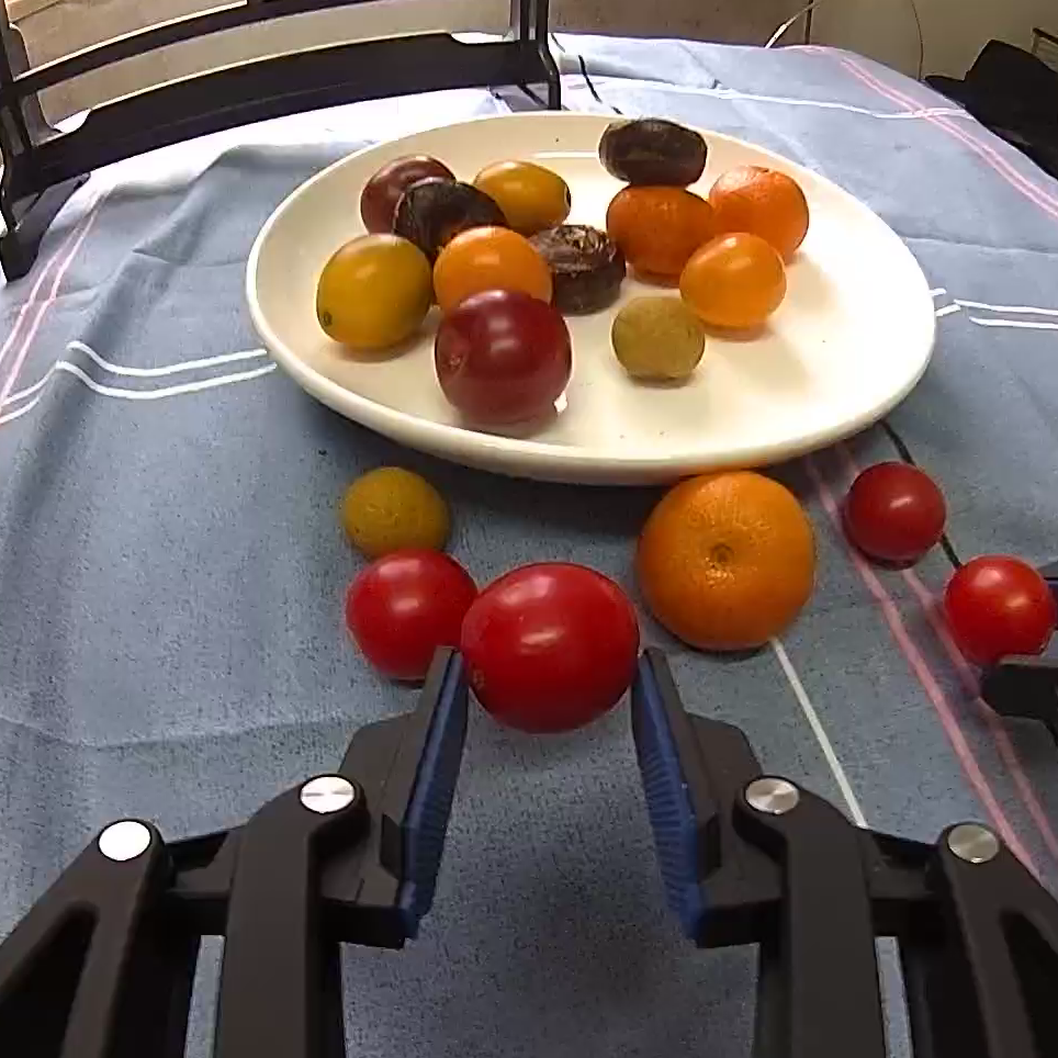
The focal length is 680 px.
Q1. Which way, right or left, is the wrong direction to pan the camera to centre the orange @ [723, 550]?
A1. left

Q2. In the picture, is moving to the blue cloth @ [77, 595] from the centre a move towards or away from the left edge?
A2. towards

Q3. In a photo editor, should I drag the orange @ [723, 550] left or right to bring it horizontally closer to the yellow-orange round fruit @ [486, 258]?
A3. left

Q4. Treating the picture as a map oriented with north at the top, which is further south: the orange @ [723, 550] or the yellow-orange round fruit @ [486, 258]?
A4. the orange

